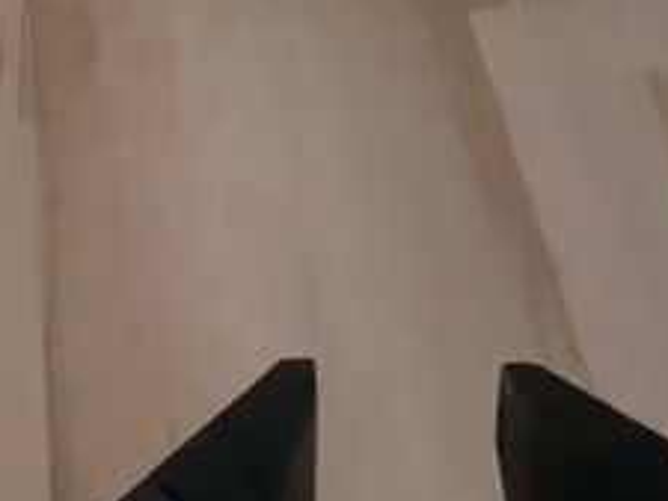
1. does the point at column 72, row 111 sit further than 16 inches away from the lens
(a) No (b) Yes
a
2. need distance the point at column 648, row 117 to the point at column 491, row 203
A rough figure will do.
2 inches
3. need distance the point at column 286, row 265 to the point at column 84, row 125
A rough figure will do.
3 inches
